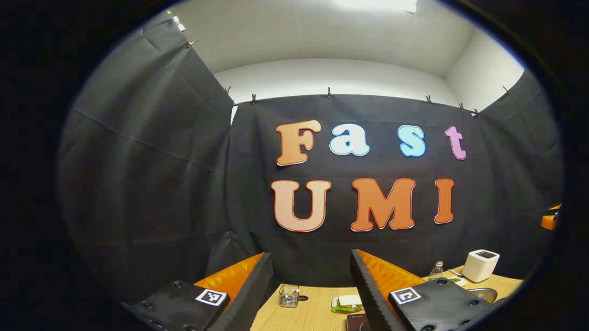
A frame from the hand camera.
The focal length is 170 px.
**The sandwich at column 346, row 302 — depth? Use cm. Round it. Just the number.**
44

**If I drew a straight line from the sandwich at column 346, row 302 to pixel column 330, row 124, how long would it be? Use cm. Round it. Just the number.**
108

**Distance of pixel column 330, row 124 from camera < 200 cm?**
yep

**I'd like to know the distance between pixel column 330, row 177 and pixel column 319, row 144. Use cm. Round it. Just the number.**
23

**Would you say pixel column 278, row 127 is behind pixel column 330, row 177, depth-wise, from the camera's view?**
yep

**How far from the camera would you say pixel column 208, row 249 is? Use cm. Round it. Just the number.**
64

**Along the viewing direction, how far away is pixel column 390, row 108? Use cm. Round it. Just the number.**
97

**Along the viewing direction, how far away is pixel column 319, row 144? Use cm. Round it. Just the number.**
97

